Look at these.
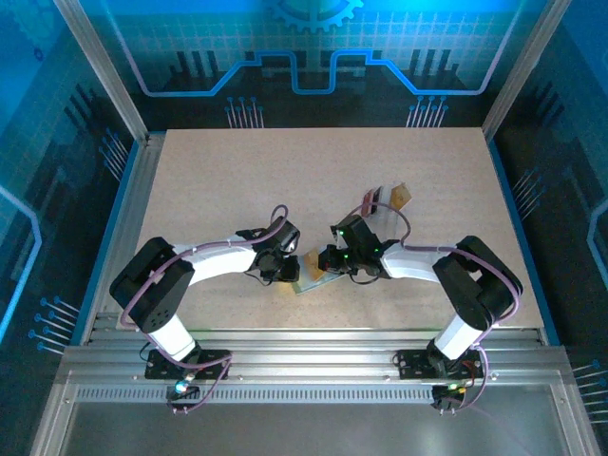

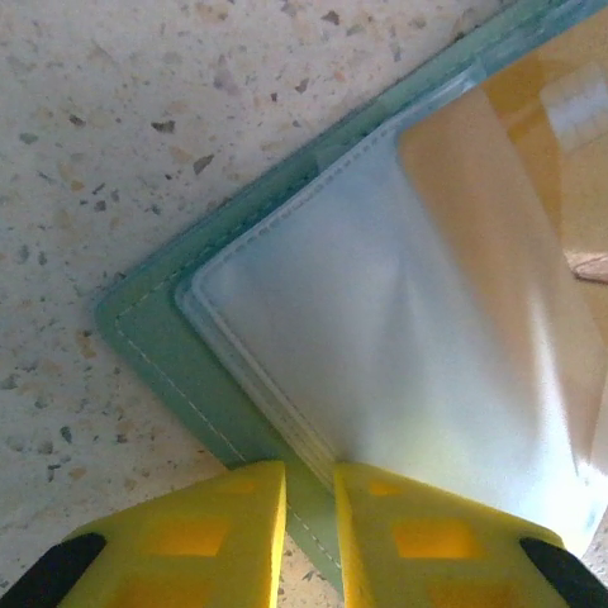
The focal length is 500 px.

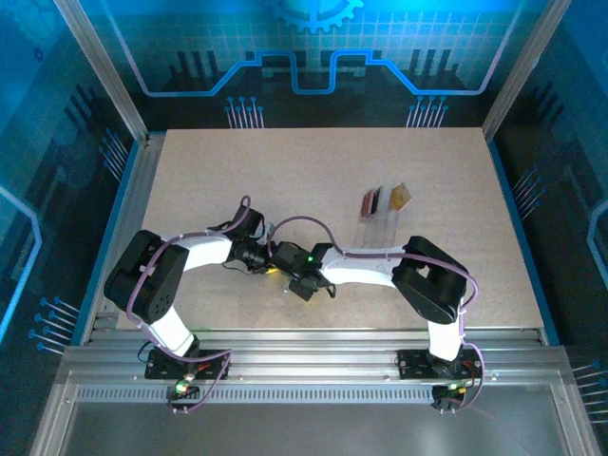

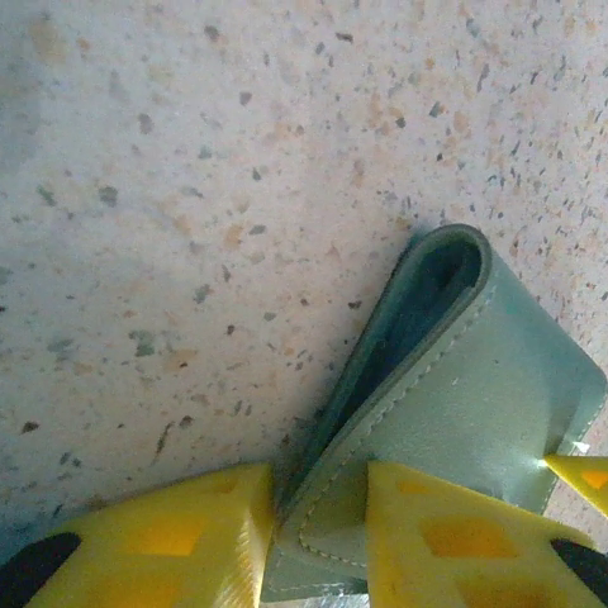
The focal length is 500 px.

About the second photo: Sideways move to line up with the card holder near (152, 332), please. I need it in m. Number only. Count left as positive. +0.026
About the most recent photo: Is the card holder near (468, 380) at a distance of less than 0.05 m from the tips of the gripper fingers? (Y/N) Y
